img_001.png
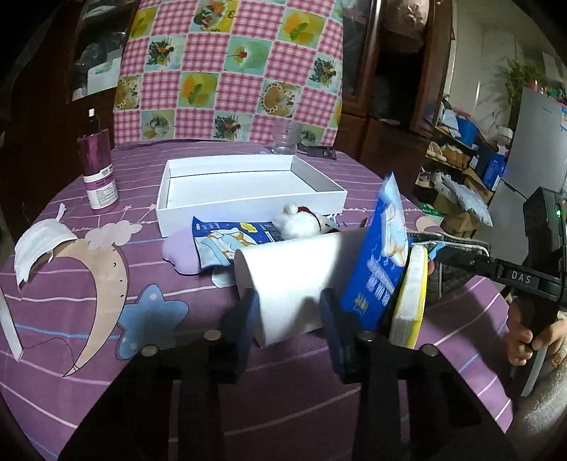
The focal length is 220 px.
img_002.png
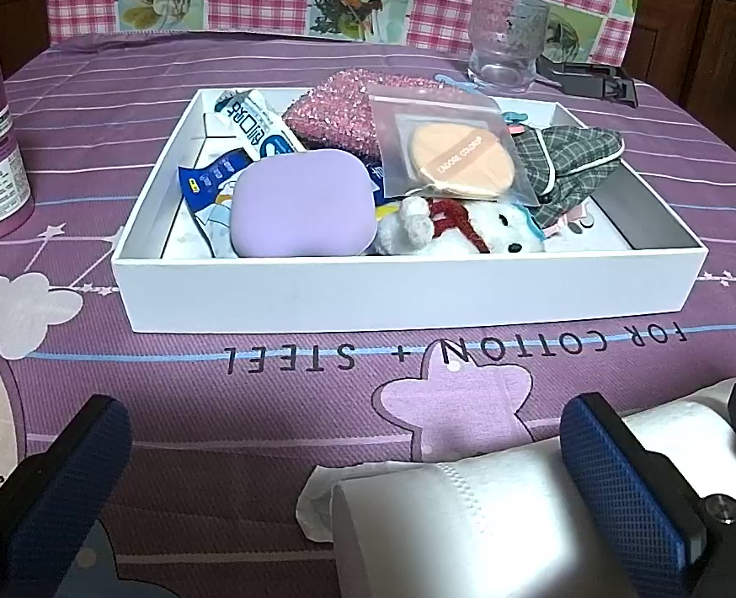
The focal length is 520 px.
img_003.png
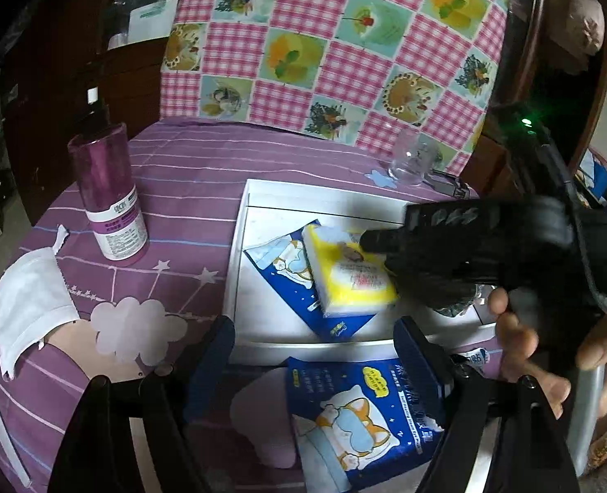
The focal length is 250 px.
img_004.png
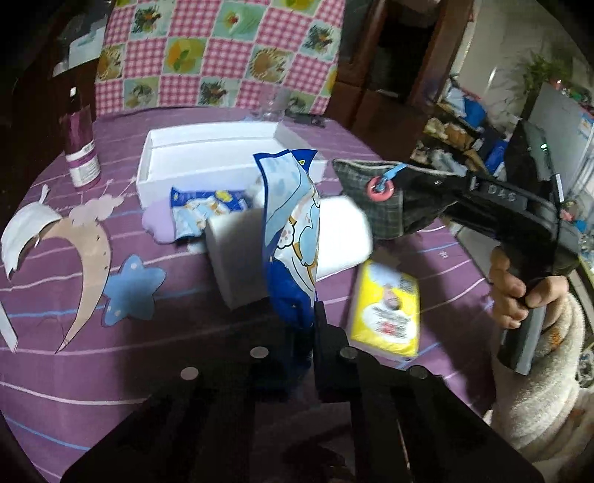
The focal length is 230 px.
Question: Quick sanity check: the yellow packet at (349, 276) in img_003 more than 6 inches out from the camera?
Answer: yes

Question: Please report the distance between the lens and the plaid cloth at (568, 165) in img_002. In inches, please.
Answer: 10.0 inches

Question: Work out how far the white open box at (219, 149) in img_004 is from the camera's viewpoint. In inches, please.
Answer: 14.7 inches

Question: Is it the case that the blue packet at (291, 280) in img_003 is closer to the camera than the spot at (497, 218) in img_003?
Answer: no

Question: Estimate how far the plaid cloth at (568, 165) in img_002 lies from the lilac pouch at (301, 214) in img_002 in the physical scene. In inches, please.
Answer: 5.7 inches

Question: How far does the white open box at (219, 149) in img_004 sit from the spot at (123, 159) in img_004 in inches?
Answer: 7.7 inches

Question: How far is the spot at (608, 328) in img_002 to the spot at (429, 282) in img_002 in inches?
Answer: 3.9 inches

